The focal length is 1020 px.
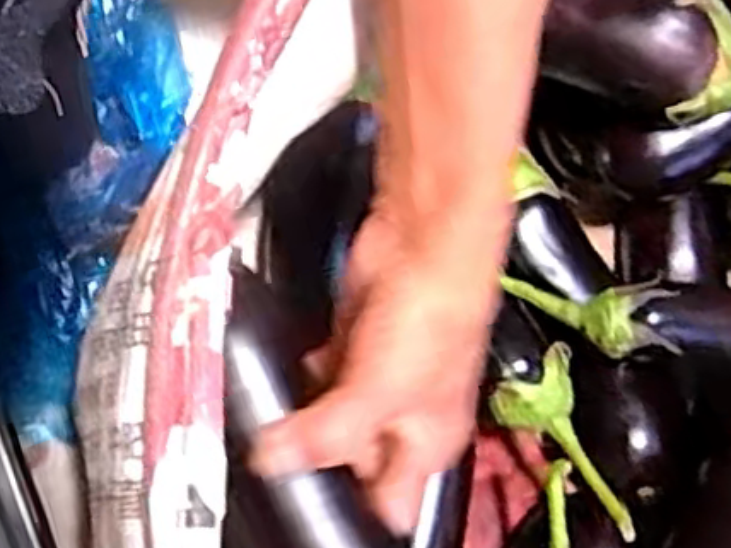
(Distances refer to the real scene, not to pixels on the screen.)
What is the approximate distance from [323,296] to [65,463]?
173 millimetres

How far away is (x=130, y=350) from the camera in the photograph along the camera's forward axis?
37.2 cm

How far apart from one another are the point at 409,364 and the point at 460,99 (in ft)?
0.327

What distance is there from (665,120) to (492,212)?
0.196 meters

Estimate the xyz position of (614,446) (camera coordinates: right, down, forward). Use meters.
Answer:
(0.123, 0.086, 0.572)

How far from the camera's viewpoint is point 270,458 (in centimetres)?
39.8

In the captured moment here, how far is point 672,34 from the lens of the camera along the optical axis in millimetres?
519

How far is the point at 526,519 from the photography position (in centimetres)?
60.3

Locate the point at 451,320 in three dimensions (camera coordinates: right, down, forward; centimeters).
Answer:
(2.9, 1.6, 39.3)

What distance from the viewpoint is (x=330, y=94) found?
1.413ft

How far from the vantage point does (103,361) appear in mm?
402

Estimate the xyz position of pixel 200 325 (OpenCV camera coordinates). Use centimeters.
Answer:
(-6.0, 1.8, 36.2)

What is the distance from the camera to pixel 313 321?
577 mm

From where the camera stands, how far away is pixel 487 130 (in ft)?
1.218

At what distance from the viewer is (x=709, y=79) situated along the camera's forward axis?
51.8cm
